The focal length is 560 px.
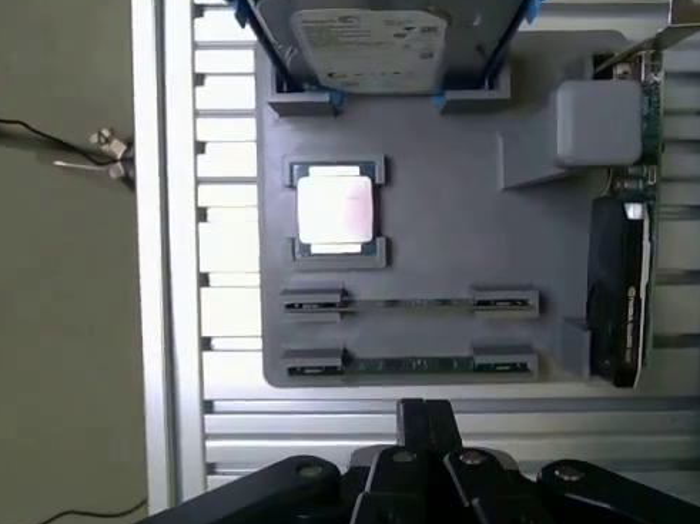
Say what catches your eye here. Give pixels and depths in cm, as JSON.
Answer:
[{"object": "processor", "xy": [340, 211], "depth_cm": 31.7}, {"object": "silver hard drive", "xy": [382, 36], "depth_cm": 23.0}, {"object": "grey holder", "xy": [454, 244], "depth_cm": 32.7}, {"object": "ram", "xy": [412, 365], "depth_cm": 32.9}, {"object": "tall green card", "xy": [626, 286], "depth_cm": 25.3}]

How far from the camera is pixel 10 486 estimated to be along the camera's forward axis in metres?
1.262

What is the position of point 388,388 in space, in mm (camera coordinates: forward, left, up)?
(344, -24, -77)

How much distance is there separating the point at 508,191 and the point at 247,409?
208mm

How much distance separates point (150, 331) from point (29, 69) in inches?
43.72

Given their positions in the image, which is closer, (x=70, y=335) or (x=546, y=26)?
(x=546, y=26)

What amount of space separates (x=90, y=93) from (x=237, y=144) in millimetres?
1012

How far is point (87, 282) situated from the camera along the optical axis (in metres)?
1.213

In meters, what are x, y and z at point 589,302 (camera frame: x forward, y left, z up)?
(0.298, -0.131, -0.022)

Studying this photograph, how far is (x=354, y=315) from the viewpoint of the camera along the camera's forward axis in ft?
1.099

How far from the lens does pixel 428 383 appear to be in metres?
0.339

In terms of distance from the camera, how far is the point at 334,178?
1.036ft

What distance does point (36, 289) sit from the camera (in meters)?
1.225

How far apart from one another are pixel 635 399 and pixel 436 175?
0.187 m

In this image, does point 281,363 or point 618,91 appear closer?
point 618,91

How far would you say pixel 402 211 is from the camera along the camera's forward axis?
0.328m

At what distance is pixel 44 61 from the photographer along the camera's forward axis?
3.941ft

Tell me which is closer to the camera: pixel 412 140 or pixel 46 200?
pixel 412 140
